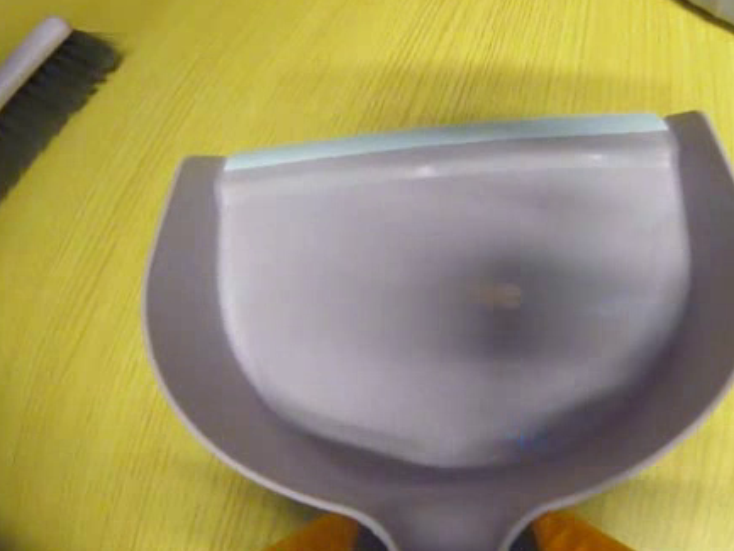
(1) how far away is the dustpan located at [456, 316] from point [707, 207]
Report lengths in cm.
Solution: About 8.7 cm.
(2) Figure out whether point [238, 317] or point [707, 207] is nearer the camera.
Solution: Point [707, 207].
(3) For this image, determine the depth of the dustpan located at [456, 316]. Report lengths in cm.
Solution: About 16.3 cm.
(4) At what distance from the camera does point [343, 322] appear? Report lengths in cm.
Solution: About 17.1 cm.
(5) depth from camera for point [317, 229]
Report lengths in cm.
Solution: About 18.1 cm.
(6) Compute the norm of the vector from point [63, 100] to point [238, 317]. Report lengths in cm.
Solution: About 21.4 cm.
